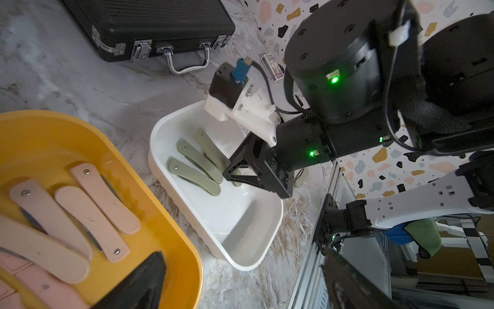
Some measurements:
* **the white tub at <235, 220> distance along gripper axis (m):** 0.183
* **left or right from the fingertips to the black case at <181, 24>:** left
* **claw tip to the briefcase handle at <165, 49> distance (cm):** 33.9
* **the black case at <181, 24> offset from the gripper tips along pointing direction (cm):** 30.1
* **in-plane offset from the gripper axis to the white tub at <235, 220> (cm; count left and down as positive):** (1.6, 15.5)
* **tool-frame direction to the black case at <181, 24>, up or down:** up
